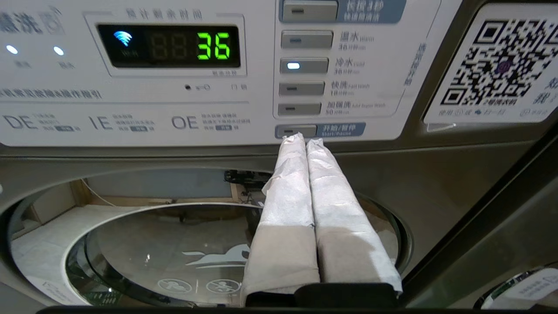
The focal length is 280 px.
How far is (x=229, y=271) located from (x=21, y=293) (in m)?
0.266

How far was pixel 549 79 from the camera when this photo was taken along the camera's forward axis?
7.71 inches

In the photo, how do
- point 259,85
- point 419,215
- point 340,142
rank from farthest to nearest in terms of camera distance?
point 419,215 > point 340,142 > point 259,85

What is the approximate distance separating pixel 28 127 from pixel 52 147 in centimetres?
2.4

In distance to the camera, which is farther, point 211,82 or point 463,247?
point 463,247

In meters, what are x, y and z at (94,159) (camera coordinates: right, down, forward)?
(-0.136, -0.002, 0.210)

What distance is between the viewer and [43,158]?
0.669ft

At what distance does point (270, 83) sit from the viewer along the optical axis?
0.554 ft

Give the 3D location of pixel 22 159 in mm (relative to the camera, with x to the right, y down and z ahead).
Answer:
(-182, -2, 202)

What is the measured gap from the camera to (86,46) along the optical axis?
14.1 cm

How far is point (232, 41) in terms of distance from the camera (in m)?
0.148

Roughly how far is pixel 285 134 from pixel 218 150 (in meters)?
0.051

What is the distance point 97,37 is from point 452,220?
0.392 meters

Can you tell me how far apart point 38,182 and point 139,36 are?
0.162 m

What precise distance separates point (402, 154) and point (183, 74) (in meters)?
0.183

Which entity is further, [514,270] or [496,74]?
[514,270]

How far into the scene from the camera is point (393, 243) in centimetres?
39.2

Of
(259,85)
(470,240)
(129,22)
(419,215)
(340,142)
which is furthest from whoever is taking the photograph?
(470,240)

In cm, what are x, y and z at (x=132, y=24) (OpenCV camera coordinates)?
(-6.9, -6.6, 13.5)

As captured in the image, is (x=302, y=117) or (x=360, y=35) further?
(x=302, y=117)

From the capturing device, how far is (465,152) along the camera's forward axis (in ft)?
0.810

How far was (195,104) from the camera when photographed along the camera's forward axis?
17.5 cm

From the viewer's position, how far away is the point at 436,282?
522 millimetres
